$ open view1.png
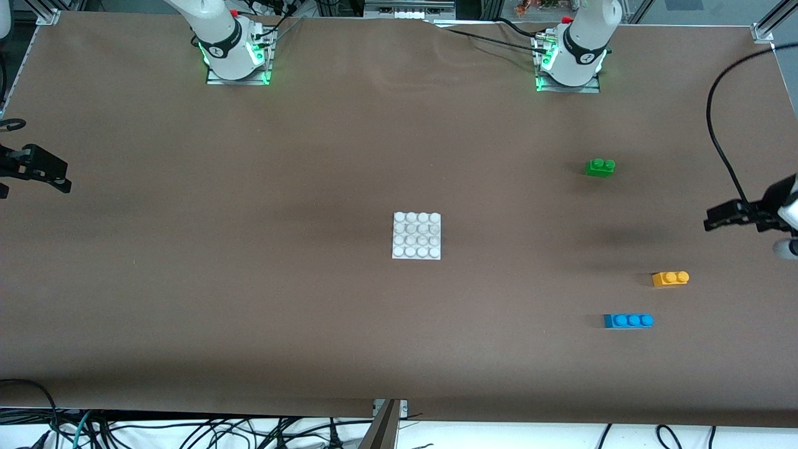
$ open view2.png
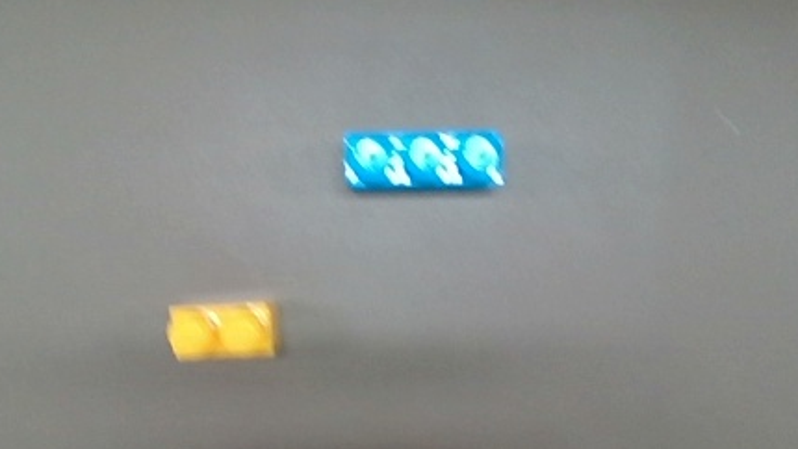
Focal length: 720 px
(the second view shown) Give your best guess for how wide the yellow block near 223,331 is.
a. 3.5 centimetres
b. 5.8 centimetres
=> a.
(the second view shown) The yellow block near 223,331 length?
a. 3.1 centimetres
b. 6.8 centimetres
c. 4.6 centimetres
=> b.
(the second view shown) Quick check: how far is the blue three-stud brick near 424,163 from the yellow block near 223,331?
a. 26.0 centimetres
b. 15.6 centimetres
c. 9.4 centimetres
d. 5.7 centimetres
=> b.
